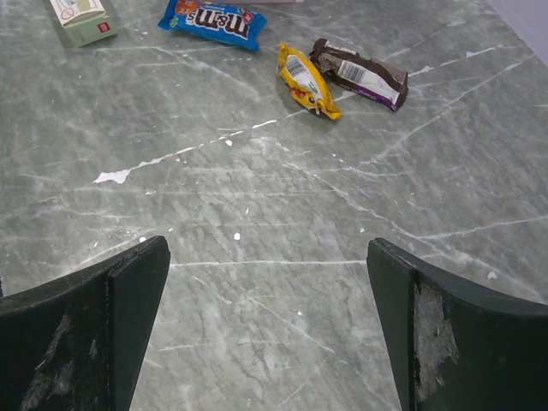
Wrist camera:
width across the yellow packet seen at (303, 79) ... 4 cm
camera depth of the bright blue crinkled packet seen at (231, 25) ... 42 cm
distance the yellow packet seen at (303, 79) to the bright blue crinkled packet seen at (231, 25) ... 13 cm
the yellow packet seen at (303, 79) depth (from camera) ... 38 cm
